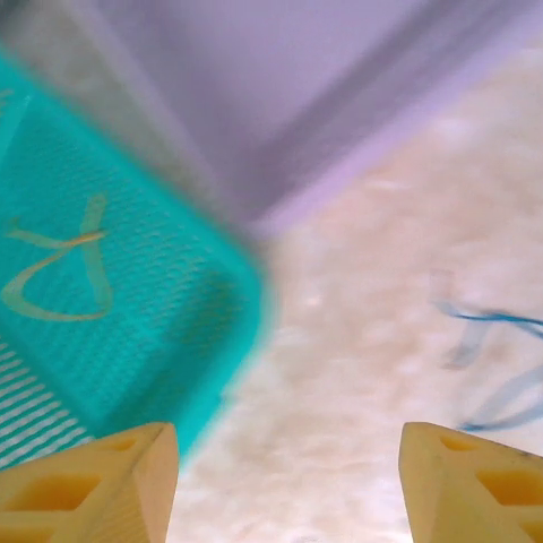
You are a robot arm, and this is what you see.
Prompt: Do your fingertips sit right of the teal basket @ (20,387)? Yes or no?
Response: yes

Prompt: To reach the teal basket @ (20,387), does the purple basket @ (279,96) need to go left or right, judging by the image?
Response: left

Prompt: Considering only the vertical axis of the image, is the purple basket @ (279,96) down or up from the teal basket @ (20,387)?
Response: up

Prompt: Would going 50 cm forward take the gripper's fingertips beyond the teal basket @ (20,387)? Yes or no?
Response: yes

